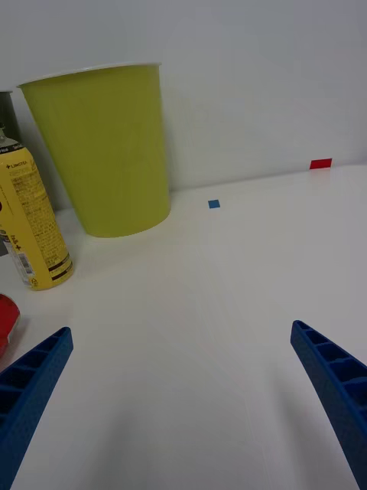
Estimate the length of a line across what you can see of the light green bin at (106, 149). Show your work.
Actual size: about 22.9 cm
Edges: (87, 70), (110, 237)
Apparent size = sqrt((110 - 87)^2 + (237 - 70)^2) = 169 px
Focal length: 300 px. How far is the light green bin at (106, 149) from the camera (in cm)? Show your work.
Distance from the camera = focal length * actual size / apparent size = 300 * 22.9 / 169 = 40.7 cm
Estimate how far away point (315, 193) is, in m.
0.511
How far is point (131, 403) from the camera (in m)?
0.220
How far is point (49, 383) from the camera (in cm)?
12.3
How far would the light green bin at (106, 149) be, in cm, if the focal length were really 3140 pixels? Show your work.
Distance from the camera = focal length * actual size / apparent size = 3140 * 22.9 / 169 = 425.5 cm
